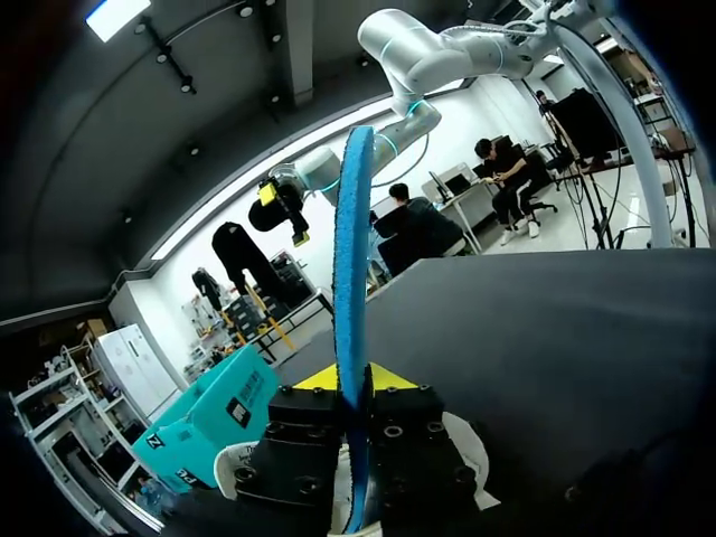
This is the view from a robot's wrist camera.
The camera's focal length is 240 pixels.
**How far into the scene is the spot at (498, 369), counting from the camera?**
23.0 cm.

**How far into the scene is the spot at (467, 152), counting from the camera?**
341.8 cm.

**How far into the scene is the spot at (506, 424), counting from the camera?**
15.8 cm.

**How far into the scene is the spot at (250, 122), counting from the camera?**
262.3 cm.

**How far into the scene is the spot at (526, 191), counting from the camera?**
215.1 cm.

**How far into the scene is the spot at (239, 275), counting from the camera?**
192.9 cm.

